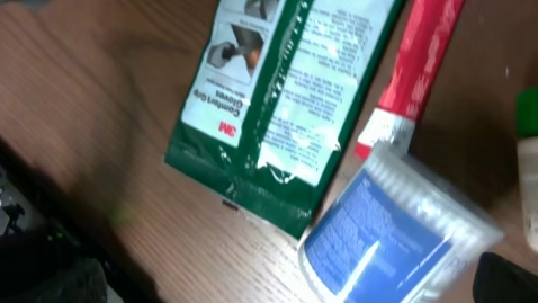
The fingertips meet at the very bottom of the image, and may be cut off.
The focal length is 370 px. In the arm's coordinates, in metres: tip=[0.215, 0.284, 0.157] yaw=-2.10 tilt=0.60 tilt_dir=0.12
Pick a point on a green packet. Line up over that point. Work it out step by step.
Green packet: at (311, 5)
Spot straight below the gripper: (357, 233)
Gap right in the picture ≈ -0.042 m
Gap up in the picture ≈ 0.145 m
Picture right, in the arm's axes = (cos(yaw), sin(yaw)) = (cos(-2.10), sin(-2.10)) = (-0.505, -0.863)
Picture up, in the arm's axes = (-sin(yaw), cos(yaw)) = (0.863, -0.505)
Move = gap right × picture right + gap up × picture up = -0.042 × (-0.505, -0.863) + 0.145 × (0.863, -0.505) = (0.146, -0.037) m
New position = tip + move = (0.215, 0.284) + (0.146, -0.037) = (0.361, 0.247) m
Length of the move = √(0.146² + (-0.037)²) = 0.151 m
Lined up before the move (within 0.02 m)? 0.151 ≥ 0.02, so no
